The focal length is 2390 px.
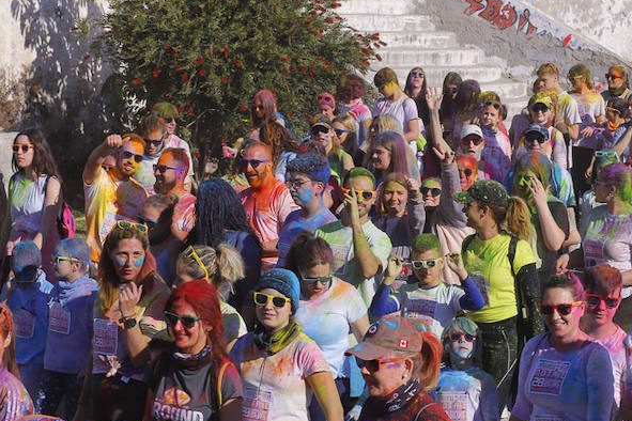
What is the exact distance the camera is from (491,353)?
13035 millimetres

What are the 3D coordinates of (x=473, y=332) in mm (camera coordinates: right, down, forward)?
(769, 599, 11692)

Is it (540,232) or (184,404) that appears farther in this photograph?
(540,232)

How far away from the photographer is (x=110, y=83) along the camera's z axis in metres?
28.2

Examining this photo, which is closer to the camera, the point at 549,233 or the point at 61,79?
the point at 549,233

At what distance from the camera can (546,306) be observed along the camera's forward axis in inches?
407

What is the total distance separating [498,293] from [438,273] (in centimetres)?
56

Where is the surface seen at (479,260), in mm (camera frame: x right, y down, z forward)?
(924, 281, 13504)

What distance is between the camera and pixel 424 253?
12.6 meters

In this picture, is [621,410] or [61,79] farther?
[61,79]

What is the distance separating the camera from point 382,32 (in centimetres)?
3531

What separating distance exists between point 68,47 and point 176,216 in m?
16.7

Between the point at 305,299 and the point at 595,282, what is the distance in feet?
5.92

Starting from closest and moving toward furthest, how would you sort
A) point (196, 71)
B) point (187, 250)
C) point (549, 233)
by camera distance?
point (187, 250) < point (549, 233) < point (196, 71)

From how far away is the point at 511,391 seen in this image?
1376 centimetres

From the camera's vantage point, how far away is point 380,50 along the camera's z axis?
3437cm

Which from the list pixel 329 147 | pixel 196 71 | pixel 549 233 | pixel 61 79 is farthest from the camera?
pixel 61 79

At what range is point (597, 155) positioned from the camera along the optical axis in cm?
1769

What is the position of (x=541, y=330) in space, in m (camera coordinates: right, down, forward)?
(1.27, 0.68, 13.49)

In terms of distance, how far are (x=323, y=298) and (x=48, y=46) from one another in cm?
1898

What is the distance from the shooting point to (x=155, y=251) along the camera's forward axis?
14567mm

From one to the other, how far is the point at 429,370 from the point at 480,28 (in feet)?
90.7

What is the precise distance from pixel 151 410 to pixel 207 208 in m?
4.23
